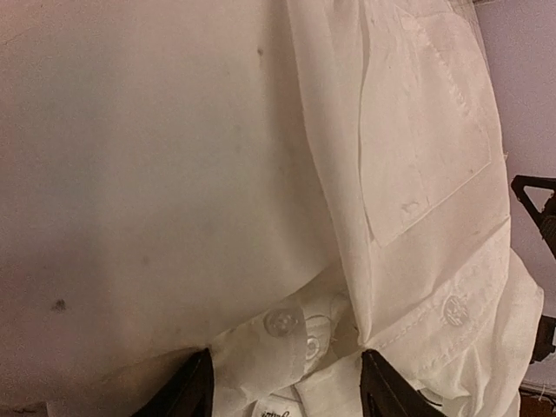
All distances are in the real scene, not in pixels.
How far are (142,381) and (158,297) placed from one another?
30 mm

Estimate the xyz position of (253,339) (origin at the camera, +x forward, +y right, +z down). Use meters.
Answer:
(0.094, -0.010, 0.043)

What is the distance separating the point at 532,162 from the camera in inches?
19.57

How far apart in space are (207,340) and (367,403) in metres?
0.058

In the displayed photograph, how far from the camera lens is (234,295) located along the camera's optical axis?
0.094 meters

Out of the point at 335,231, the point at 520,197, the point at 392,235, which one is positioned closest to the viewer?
the point at 335,231

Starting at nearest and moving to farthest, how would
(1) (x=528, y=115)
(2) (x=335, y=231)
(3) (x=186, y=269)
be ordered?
(3) (x=186, y=269), (2) (x=335, y=231), (1) (x=528, y=115)

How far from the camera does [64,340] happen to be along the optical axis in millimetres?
61

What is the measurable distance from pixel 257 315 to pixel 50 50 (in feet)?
0.352

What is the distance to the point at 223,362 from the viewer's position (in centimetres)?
8.9

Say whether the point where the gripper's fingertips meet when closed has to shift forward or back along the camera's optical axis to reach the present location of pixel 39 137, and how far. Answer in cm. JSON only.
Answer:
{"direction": "back", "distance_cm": 3.6}

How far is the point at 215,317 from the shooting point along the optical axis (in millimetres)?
90

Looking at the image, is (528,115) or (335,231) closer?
(335,231)

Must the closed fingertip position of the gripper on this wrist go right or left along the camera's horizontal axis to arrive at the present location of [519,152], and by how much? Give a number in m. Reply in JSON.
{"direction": "right", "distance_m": 0.546}

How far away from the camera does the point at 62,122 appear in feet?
0.199

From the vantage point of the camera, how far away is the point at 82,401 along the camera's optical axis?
0.207ft

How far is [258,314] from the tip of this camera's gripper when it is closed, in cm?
2.1

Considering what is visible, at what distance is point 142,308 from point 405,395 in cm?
7.6

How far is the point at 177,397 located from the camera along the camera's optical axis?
64mm

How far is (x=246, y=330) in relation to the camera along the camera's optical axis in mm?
95

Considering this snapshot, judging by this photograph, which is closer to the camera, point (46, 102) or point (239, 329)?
point (46, 102)

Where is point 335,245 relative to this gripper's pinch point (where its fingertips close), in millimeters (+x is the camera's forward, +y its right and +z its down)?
(26, 20, -40)

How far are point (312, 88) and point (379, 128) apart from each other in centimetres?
4.6

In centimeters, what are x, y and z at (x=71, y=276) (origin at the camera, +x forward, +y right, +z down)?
(6.4, -5.7, 1.7)

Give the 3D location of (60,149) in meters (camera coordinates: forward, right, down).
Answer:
(0.061, -0.059, -0.017)

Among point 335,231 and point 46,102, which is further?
point 335,231

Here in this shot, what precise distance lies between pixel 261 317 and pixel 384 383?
0.047m
